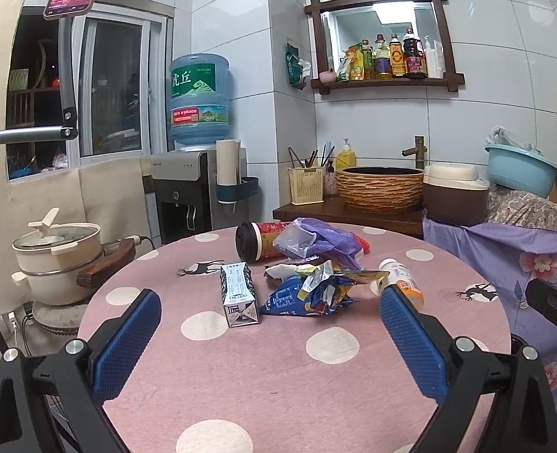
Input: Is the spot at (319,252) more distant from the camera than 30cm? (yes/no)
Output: Yes
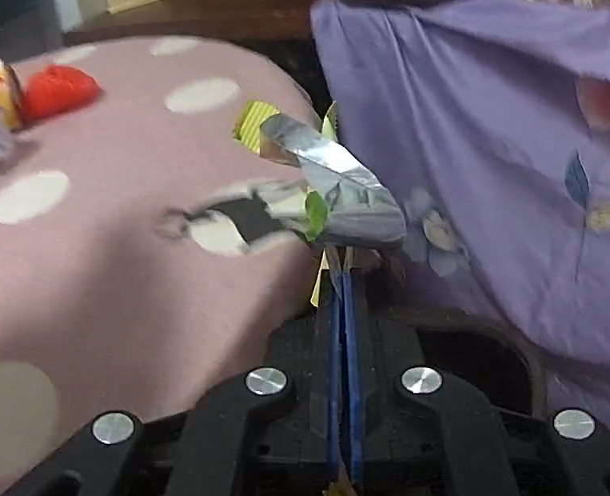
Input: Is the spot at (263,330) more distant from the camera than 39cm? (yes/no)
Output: No
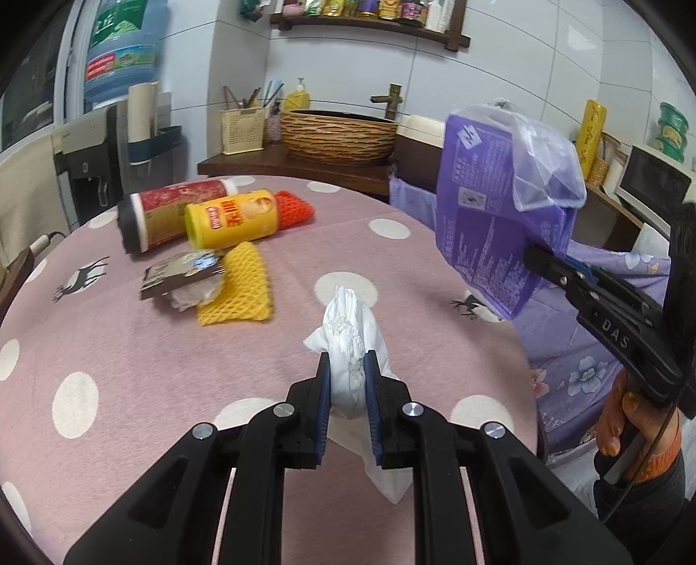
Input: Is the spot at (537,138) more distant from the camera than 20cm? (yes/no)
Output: No
